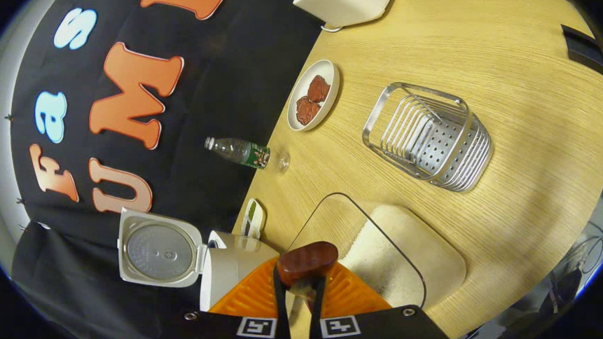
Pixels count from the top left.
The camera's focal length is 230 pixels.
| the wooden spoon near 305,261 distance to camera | 110 mm |
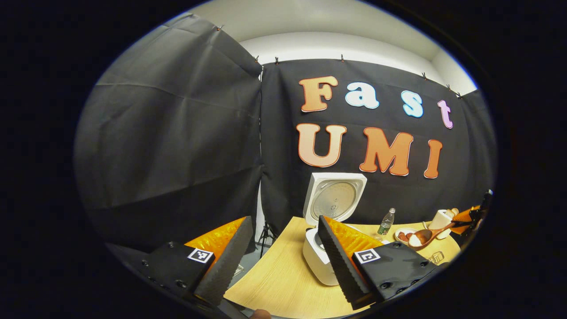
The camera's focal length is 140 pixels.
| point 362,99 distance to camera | 749 mm |
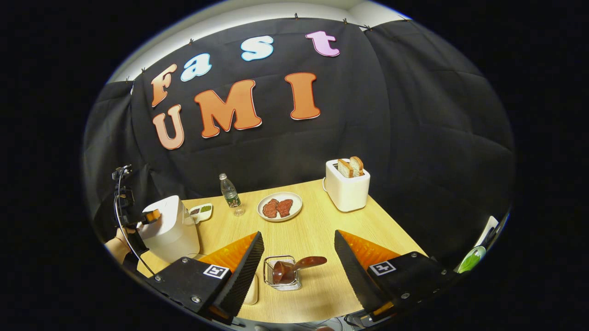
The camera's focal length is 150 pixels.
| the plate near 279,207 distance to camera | 611 mm |
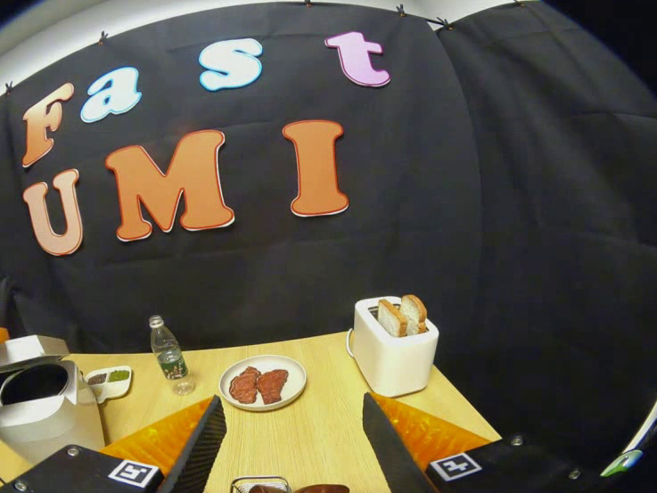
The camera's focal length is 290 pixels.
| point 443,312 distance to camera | 930 mm |
